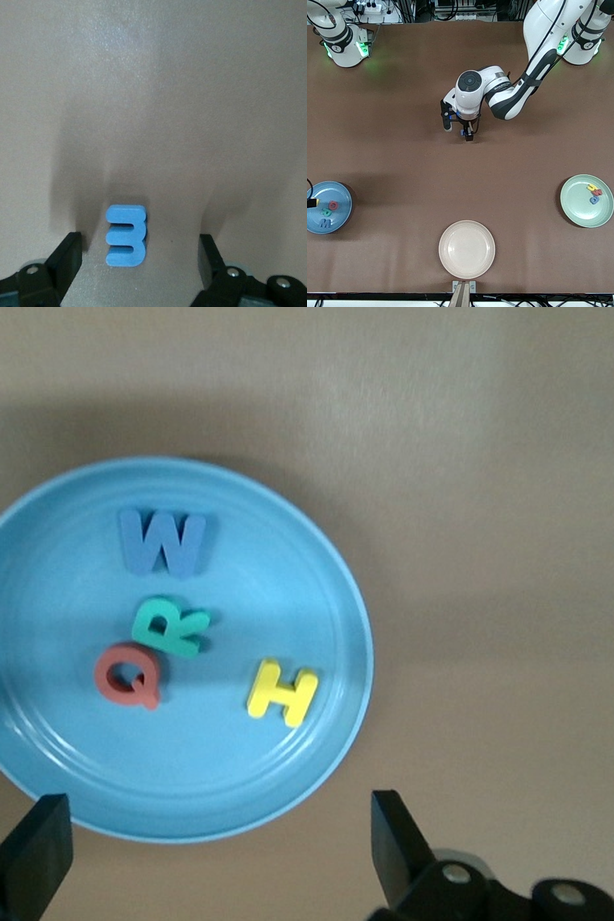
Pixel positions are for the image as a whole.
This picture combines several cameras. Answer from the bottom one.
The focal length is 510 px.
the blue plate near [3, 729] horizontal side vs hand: left
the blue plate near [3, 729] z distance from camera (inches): 10
